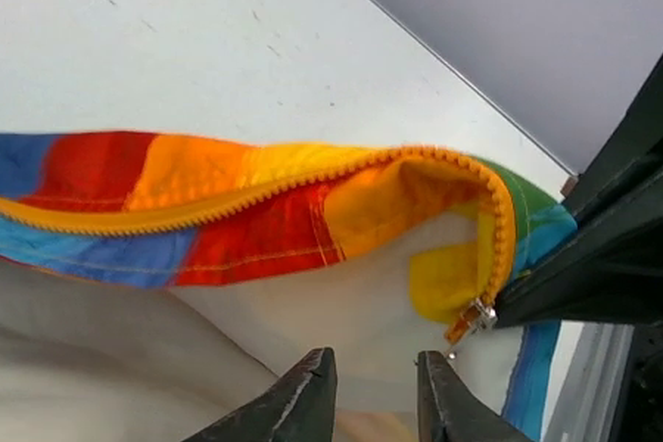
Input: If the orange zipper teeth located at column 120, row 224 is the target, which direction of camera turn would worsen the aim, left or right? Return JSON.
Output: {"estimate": "right"}
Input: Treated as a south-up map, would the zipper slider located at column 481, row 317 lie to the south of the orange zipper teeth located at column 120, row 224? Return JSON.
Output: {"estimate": "no"}
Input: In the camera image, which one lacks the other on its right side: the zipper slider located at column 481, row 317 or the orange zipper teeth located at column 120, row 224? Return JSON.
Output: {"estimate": "the zipper slider"}
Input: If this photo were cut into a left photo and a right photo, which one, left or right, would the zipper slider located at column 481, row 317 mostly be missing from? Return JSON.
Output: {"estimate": "left"}
